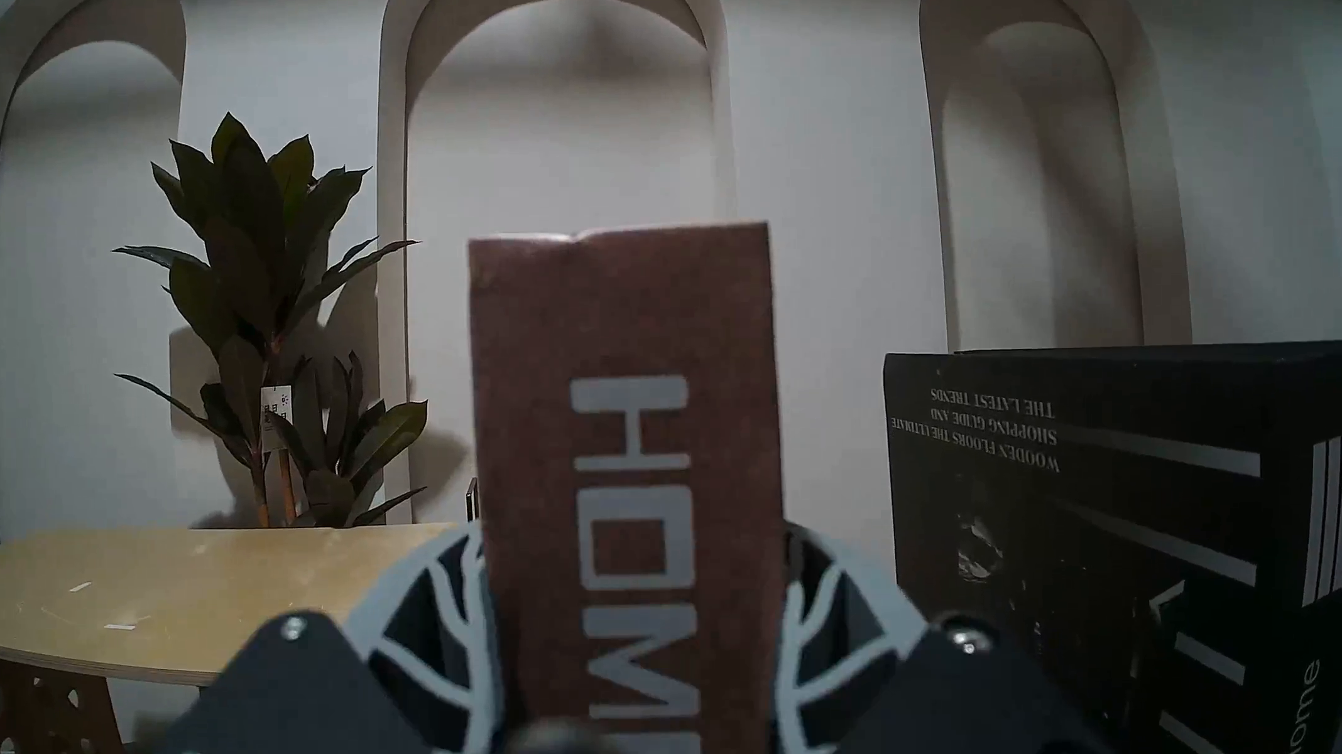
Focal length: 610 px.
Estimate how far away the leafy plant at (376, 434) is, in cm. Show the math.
Physical size ~ 26.6 cm
Opposite edges: (290, 450), (424, 426)
Apparent size = sqrt((424 - 290)**2 + (450 - 426)**2) = 136 px
Distance = focal length * physical size / apparent size = 610 * 26.6 / 136 = 119.3 cm
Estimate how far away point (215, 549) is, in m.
1.00
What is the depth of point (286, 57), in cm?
129.2
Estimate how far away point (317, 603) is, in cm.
78.0
